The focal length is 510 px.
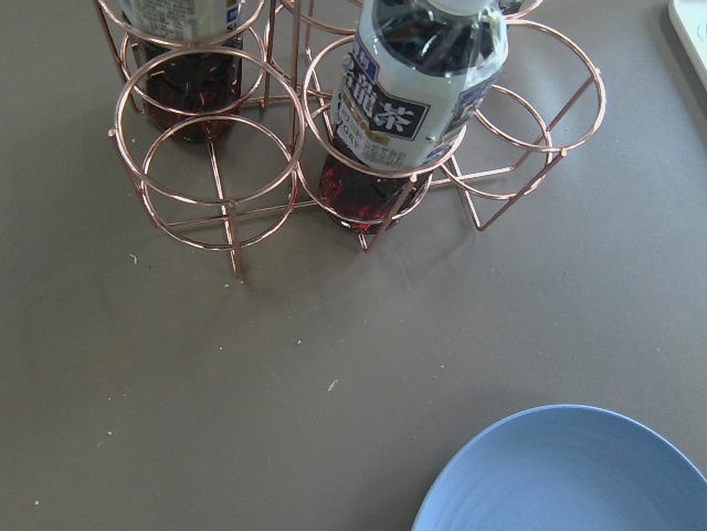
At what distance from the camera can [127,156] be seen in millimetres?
228

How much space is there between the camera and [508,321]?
1.194 ft

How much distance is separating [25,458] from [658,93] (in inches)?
21.88

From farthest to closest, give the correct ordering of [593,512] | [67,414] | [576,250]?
[576,250] > [593,512] > [67,414]

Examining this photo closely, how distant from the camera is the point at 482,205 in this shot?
390 mm

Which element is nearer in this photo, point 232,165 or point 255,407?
point 255,407

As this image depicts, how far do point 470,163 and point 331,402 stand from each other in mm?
210

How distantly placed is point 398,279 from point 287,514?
0.164 m

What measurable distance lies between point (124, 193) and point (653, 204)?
0.405 m

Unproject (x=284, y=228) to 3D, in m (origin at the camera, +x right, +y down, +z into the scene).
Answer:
(-0.048, -0.028, 0.355)

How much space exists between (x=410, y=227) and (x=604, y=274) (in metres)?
0.155

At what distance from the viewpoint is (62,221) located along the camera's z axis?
328 millimetres

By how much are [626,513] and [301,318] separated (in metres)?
0.247

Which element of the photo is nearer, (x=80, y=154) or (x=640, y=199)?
(x=80, y=154)

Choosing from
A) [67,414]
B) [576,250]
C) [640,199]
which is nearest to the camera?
[67,414]

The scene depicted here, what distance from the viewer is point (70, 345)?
30.6cm

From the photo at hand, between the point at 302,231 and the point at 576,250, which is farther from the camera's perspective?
the point at 576,250

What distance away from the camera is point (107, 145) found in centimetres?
35.0

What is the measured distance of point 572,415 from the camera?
1.055 feet

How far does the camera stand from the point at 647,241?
407 millimetres

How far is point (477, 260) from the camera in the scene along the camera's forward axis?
0.375 metres

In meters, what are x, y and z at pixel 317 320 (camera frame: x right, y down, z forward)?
(-0.024, 0.034, 0.339)

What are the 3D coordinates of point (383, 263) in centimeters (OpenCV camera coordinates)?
(2.1, -0.3, 36.0)
